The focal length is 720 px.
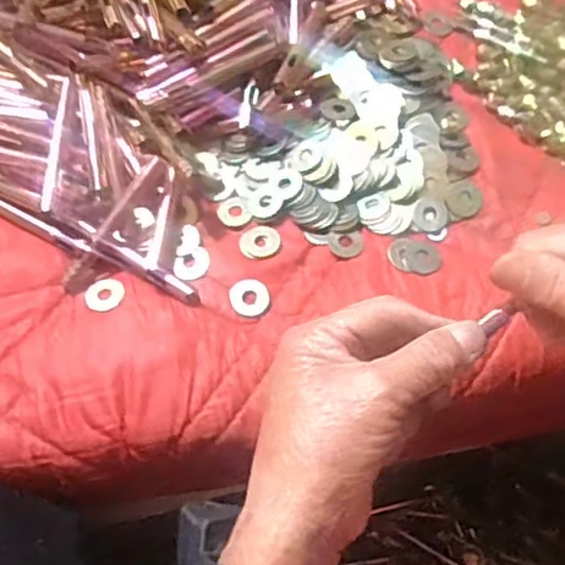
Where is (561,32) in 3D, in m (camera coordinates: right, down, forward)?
(0.189, -0.169, 0.488)

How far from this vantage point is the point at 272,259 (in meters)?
0.42

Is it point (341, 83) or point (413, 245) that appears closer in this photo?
point (413, 245)

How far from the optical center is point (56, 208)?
0.41 metres

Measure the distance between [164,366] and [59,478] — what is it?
7.7cm

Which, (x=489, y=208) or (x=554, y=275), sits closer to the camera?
(x=554, y=275)

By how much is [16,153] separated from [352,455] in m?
0.28

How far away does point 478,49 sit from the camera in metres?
0.49

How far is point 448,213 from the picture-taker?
431 millimetres

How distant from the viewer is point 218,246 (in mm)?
426

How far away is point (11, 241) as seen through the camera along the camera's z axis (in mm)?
426

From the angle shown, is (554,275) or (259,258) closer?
(554,275)

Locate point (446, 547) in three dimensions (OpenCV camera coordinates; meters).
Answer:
(0.145, 0.234, 0.633)

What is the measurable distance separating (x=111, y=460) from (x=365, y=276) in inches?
6.72

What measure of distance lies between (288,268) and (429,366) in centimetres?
14.4

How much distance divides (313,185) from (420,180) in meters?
0.07

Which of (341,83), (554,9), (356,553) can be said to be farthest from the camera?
(356,553)

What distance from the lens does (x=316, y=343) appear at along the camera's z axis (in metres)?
0.30

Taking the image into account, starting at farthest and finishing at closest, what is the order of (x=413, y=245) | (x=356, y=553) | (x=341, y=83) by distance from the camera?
1. (x=356, y=553)
2. (x=341, y=83)
3. (x=413, y=245)

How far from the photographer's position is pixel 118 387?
0.38 meters

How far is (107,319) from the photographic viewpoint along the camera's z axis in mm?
401

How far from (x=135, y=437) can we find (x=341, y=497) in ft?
0.47

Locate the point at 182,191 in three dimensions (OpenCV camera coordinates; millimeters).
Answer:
(-59, -54, 430)
